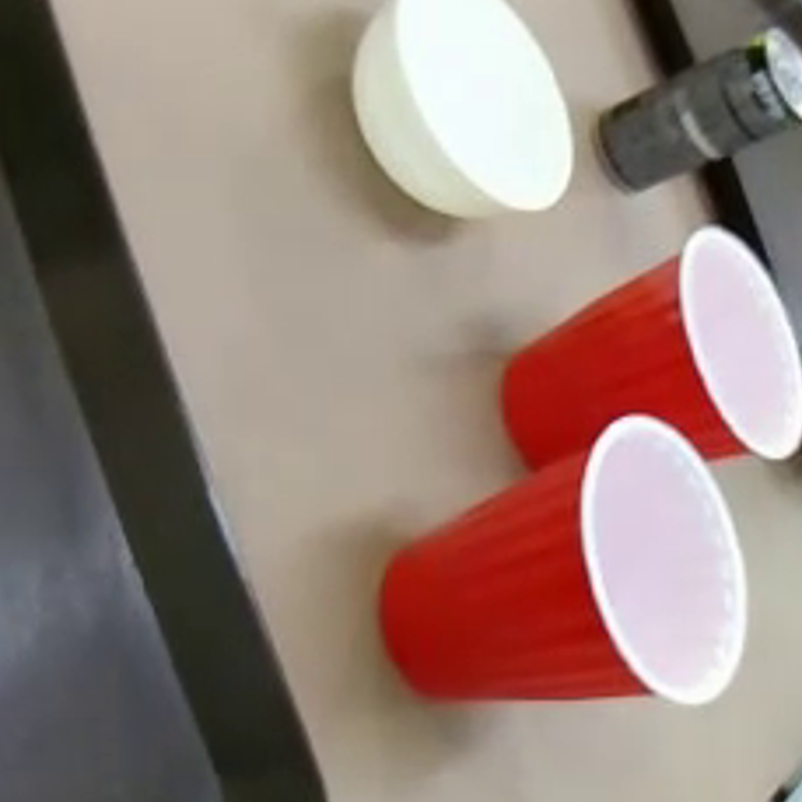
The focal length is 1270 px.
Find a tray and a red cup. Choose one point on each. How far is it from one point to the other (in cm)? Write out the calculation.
Tray: pixel (796, 194), depth ≈ 88.2 cm
Red cup: pixel (586, 583), depth ≈ 39.8 cm
Offset across the image ≈ 32.6 cm
Depth offset = 88.2 − 39.8 = 48.4 cm
Straight-line distance = √(offset across the image² + depth offset²) = √(32.6² + 48.4²) = 58.4 cm
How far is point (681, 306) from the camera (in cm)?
47.3
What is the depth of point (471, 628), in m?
0.44
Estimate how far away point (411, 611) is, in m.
0.47
